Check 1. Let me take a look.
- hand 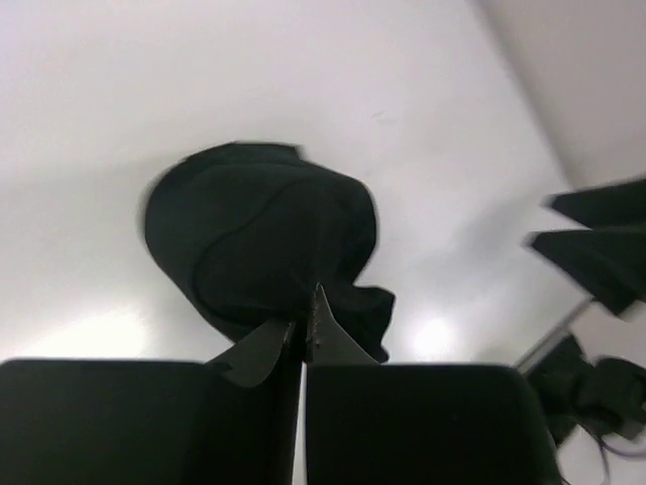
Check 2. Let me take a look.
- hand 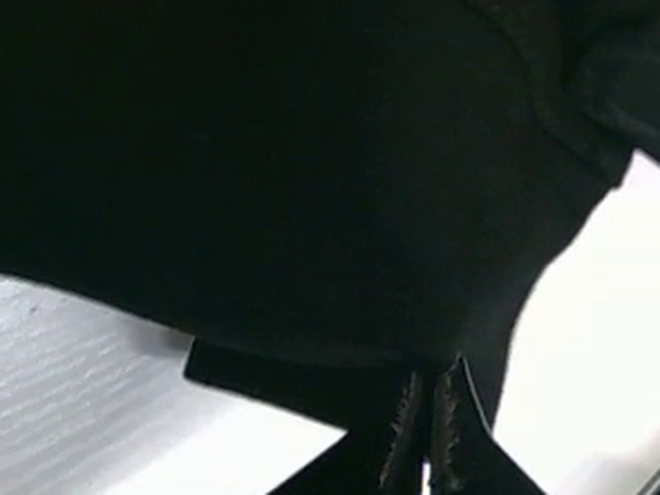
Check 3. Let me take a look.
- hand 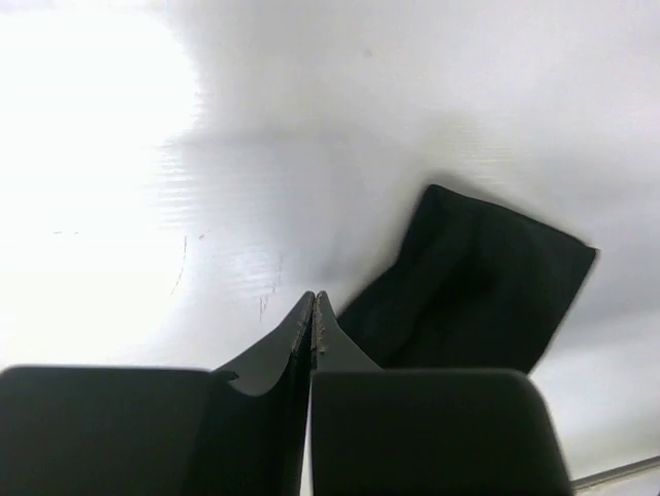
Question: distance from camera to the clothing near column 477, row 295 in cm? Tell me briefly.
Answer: Estimated at 26.5 centimeters.

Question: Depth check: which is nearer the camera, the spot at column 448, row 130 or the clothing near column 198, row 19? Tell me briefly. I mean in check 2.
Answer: That would be the clothing near column 198, row 19.

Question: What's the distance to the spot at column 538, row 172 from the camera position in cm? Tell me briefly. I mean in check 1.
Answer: Estimated at 64.6 centimeters.

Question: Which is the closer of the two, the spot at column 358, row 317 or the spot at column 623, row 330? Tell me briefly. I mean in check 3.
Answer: The spot at column 358, row 317.

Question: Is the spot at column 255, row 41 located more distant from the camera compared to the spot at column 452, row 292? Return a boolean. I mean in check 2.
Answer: False

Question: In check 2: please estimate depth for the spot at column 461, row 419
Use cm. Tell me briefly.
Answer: Its depth is about 11.1 centimeters.

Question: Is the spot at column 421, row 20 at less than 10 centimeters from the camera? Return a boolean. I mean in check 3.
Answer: False

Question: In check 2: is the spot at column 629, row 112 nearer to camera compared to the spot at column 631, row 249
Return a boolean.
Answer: True

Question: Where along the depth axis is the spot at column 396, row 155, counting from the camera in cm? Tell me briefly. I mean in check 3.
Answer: Approximately 22.5 centimeters.

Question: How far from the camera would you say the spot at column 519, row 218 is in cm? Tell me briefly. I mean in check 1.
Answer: That's 61.3 centimeters.

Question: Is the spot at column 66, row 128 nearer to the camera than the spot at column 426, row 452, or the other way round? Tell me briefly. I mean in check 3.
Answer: The spot at column 426, row 452, by the look of it.

